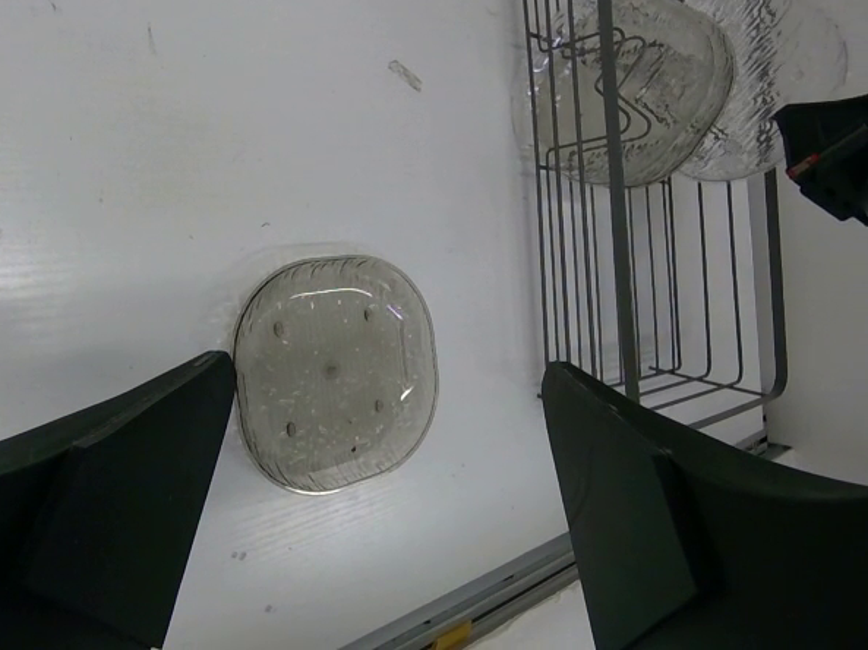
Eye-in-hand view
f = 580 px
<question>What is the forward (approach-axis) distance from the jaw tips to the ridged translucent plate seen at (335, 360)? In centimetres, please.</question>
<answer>Roughly 12.6cm.</answer>
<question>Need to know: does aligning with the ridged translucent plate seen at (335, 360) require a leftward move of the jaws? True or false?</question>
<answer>True.</answer>
